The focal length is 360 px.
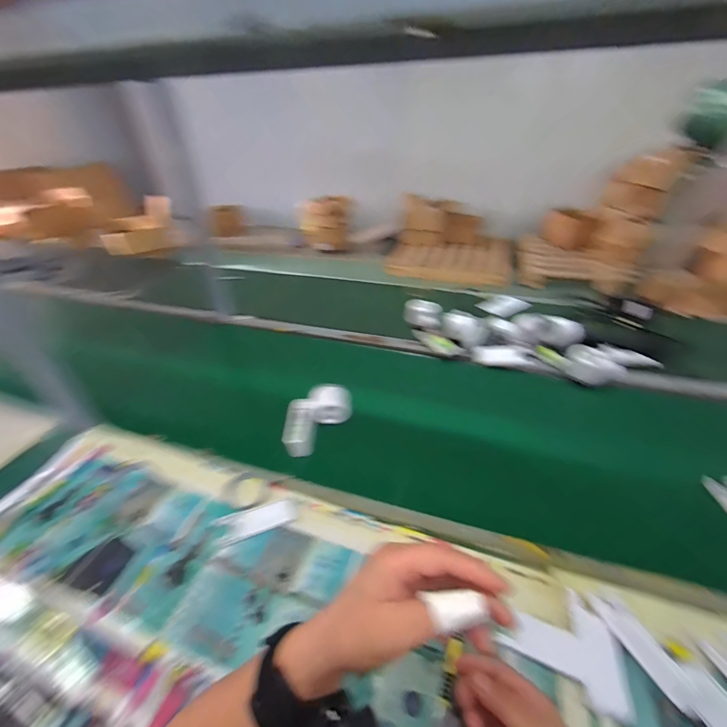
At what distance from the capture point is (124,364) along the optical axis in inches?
36.57

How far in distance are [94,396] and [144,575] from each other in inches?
22.83

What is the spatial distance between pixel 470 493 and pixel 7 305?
1.39 m

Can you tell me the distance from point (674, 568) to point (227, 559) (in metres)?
0.56

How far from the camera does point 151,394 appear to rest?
0.87 meters

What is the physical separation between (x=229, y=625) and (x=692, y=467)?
2.210 ft

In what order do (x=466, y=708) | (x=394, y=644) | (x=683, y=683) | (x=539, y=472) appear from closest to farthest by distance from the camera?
1. (x=394, y=644)
2. (x=466, y=708)
3. (x=683, y=683)
4. (x=539, y=472)

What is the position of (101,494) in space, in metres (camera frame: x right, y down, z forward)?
(-0.403, 0.201, 0.552)

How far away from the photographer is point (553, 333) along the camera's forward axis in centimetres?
80.1

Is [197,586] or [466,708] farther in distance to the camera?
[197,586]

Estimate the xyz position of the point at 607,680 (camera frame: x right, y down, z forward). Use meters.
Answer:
(0.232, 0.302, 0.343)

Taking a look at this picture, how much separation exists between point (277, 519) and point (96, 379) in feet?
2.27

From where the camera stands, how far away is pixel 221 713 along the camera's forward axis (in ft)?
0.85

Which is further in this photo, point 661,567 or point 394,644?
point 661,567

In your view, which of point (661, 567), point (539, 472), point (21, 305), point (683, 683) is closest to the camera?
point (683, 683)

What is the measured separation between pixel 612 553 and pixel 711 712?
0.17m

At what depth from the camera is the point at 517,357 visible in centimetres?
77.5

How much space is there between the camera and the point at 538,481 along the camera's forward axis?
0.63m

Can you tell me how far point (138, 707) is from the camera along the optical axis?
0.35 meters

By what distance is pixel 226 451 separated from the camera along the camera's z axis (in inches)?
30.09

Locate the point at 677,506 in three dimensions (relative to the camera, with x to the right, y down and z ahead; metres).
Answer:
(0.441, 0.201, 0.505)

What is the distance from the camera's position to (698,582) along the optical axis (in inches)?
17.03

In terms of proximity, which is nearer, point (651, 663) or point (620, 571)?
point (651, 663)
